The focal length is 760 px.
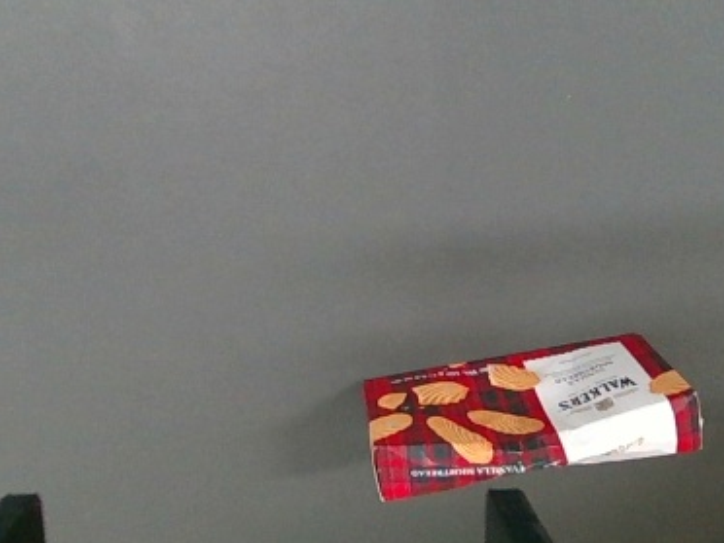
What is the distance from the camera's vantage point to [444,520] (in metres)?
0.62

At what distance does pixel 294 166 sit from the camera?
54.2 cm

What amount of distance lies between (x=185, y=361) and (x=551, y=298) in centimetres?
28.2

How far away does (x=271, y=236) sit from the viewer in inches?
21.83

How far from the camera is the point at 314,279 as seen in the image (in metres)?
0.56

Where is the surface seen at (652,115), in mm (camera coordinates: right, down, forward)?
(204, -110, 541)

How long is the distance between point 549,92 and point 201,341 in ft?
1.03

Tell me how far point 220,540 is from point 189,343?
0.17 metres

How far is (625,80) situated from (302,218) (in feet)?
0.81

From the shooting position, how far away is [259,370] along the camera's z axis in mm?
582

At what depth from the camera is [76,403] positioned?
584mm

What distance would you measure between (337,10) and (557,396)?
30.7 centimetres

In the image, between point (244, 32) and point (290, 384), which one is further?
point (290, 384)

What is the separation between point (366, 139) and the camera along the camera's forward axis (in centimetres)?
53.9

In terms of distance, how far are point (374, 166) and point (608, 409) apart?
228 millimetres

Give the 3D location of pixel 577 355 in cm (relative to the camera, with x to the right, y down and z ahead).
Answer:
(15.8, 6.2, 56.9)

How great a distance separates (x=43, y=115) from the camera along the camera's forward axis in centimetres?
52.6

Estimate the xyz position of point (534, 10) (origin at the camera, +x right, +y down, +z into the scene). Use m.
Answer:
(0.117, -0.179, 0.520)

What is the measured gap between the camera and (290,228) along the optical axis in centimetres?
55.4

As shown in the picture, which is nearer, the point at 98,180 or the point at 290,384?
the point at 98,180

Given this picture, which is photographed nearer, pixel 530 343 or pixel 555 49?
pixel 555 49
